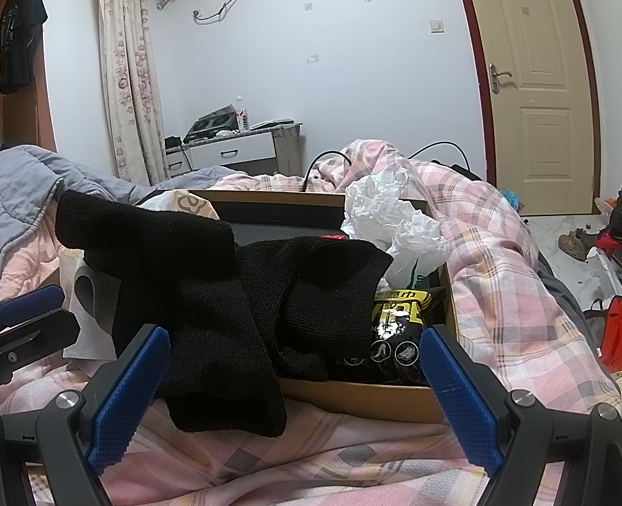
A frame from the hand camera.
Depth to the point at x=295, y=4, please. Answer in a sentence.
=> From the lens, the point at x=295, y=4 is about 1675 mm away.
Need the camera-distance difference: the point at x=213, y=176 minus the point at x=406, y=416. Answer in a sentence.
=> In this image, the point at x=213, y=176 is behind the point at x=406, y=416 by roughly 973 mm.
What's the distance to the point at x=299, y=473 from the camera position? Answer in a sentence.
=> From the look of it, the point at x=299, y=473 is 130 mm from the camera.
